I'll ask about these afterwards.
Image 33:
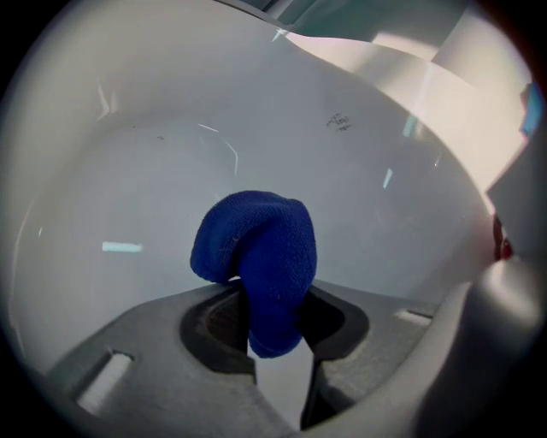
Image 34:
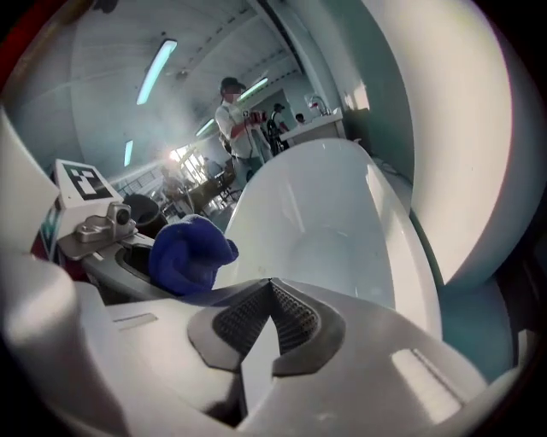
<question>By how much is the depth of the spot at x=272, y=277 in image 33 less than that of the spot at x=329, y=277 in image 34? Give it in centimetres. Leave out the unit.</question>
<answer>53.2</answer>
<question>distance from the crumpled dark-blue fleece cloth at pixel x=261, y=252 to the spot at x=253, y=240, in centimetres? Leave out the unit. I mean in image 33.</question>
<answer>0.9</answer>
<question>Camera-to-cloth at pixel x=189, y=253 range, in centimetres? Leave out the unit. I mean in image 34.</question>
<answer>12.7</answer>
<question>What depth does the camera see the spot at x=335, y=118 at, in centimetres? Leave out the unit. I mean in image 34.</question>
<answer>73.4</answer>
